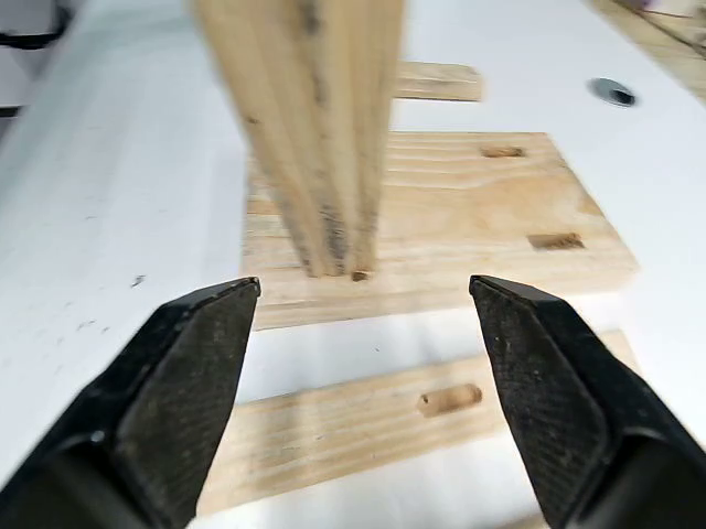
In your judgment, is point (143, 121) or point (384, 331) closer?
point (384, 331)

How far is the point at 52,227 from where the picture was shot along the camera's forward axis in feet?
0.675

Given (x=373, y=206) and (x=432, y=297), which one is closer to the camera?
(x=373, y=206)

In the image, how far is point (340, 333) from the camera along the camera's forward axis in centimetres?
18.6

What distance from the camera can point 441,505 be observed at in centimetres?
14.7

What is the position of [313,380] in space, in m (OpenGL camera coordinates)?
(-0.024, -0.054, -0.169)

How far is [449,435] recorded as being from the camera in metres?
0.160

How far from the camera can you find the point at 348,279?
0.186m

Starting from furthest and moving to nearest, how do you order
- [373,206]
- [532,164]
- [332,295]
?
[532,164], [332,295], [373,206]

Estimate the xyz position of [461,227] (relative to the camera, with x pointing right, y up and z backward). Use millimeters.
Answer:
(62, 28, -204)

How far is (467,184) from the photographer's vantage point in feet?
0.737

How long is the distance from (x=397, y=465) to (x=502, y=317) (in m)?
0.104

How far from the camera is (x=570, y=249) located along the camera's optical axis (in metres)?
0.203

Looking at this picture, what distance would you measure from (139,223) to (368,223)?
0.161 meters

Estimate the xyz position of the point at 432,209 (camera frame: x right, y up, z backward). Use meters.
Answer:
(0.046, 0.040, -0.210)

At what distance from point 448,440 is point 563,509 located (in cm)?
10.5

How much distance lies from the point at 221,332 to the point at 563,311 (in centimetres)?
7.4

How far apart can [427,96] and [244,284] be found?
308mm

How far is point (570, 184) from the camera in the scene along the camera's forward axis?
0.768ft

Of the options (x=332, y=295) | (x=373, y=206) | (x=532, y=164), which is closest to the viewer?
(x=373, y=206)

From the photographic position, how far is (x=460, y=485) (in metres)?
0.151

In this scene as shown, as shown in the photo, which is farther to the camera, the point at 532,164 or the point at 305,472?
the point at 532,164

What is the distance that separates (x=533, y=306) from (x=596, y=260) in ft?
0.557
